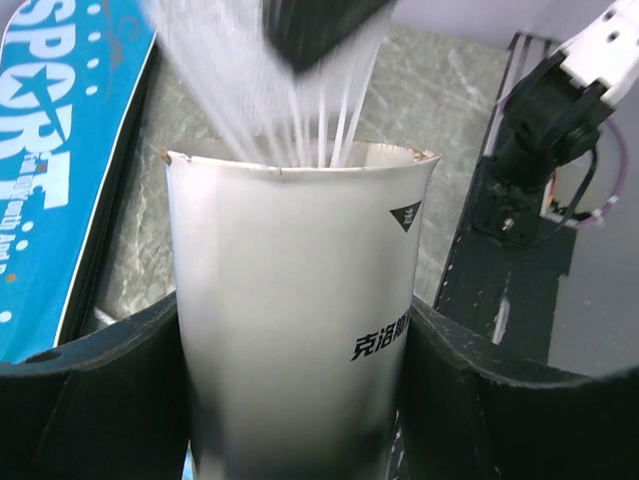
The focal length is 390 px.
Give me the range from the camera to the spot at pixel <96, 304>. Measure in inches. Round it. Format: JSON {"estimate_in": 16}
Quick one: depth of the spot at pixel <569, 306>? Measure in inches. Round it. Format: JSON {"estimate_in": 16}
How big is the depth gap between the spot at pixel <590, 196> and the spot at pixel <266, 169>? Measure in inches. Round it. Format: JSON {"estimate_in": 16}
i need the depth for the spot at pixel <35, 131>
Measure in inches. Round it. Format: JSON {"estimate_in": 19}
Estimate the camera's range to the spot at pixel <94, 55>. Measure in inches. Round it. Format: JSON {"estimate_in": 22}
